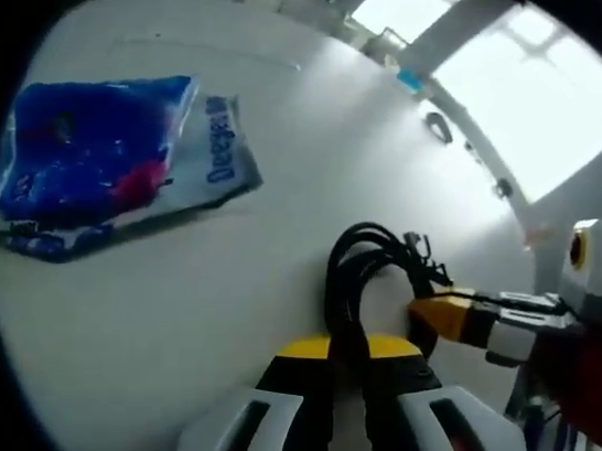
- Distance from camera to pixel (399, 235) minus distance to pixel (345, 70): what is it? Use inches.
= -9.9
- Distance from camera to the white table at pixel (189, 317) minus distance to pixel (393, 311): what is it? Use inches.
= -2.3
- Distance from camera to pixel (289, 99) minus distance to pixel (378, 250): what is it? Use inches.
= 3.5
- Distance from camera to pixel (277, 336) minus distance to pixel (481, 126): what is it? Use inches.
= -56.0
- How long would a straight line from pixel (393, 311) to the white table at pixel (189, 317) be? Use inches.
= 5.3
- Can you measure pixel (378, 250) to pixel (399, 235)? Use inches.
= 2.6
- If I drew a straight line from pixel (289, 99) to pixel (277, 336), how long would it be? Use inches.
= 9.5
